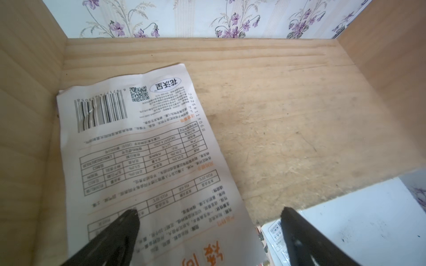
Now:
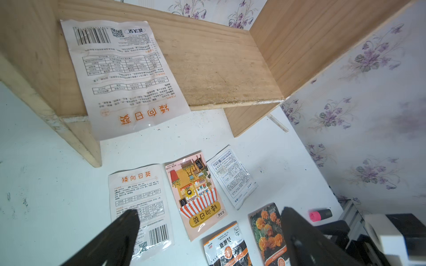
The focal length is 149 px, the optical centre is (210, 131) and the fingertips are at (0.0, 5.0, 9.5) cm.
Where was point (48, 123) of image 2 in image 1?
out of view
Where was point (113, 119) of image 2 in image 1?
out of view
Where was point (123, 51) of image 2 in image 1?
[146, 127]
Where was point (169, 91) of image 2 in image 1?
[222, 204]
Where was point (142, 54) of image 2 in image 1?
[176, 127]
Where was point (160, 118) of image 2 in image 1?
out of view
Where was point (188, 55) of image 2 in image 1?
[248, 108]
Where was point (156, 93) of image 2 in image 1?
[199, 212]
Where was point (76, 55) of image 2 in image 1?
[71, 157]
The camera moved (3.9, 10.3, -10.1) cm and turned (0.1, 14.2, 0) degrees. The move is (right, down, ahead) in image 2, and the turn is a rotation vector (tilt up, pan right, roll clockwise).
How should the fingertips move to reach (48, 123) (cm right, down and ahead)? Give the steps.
Same point in image 1: out of view, so can't triangulate
Estimated depth ≈ 15.9 cm
Right of the camera ≈ -17.3 cm
Down from the camera ≈ -0.7 cm
From the fingertips = (right, down, depth) - fingertips = (-17.3, -0.7, 15.9) - (0.0, 5.0, 9.5) = (-17.3, -5.7, 6.4) cm
Between the fingers? no
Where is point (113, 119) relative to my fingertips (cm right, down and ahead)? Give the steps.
Same point in image 1: out of view, so can't triangulate
Estimated depth ≈ 17.0 cm
Right of the camera = (x - centre x) × depth / focal length = (113 - 210) × 17.0 / 149 = -11.1 cm
Down from the camera = (y - centre y) × depth / focal length = (119 - 131) × 17.0 / 149 = -1.4 cm
From the fingertips = (right, down, depth) - fingertips = (-11.1, -1.4, 17.0) - (0.0, 5.0, 9.5) = (-11.1, -6.4, 7.5) cm
Between the fingers? no
